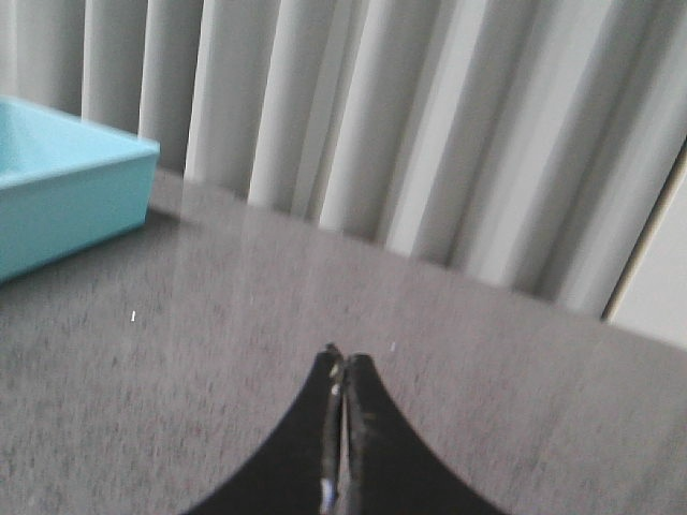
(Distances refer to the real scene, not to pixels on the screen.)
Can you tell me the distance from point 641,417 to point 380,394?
517 millimetres

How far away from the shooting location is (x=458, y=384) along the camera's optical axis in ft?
1.62

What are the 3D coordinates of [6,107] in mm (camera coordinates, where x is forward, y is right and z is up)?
(670, -431, 175)

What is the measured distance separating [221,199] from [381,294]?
31.3cm

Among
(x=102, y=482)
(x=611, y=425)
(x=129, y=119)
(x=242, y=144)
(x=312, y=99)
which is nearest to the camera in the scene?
(x=102, y=482)

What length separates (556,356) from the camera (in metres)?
0.58

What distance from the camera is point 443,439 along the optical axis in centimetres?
42.3

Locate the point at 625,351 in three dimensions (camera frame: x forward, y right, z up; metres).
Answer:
(0.621, 0.325, -0.123)

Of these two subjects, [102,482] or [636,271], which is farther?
[636,271]

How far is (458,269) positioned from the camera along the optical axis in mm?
768

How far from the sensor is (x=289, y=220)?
770mm

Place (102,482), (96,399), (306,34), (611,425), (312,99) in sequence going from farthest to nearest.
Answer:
(312,99) > (306,34) > (611,425) > (96,399) > (102,482)

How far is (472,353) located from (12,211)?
0.45 meters

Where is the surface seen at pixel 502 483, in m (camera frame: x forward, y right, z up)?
(0.393, 0.115, -0.176)

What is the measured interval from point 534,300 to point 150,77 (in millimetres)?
640

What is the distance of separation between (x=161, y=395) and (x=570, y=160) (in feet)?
1.77

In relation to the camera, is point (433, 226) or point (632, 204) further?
point (433, 226)

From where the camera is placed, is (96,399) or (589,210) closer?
(96,399)

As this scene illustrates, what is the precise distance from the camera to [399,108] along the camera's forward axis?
712 millimetres

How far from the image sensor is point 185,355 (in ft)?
1.47

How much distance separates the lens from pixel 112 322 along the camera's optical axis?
0.47 m

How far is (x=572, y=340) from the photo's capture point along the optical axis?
2.028ft

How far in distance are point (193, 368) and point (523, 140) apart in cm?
48.4
